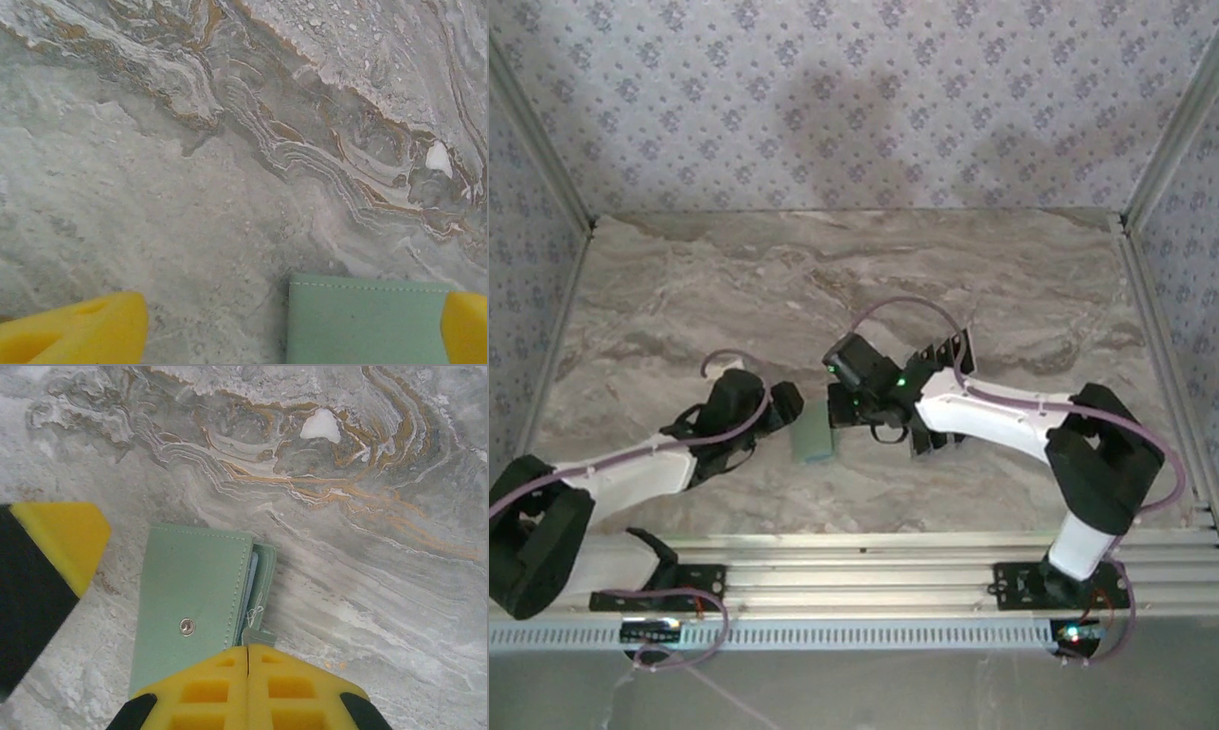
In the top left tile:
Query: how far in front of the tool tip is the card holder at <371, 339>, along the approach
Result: 0.033 m
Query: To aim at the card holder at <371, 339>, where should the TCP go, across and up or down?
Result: 0.030 m right, 0.048 m down
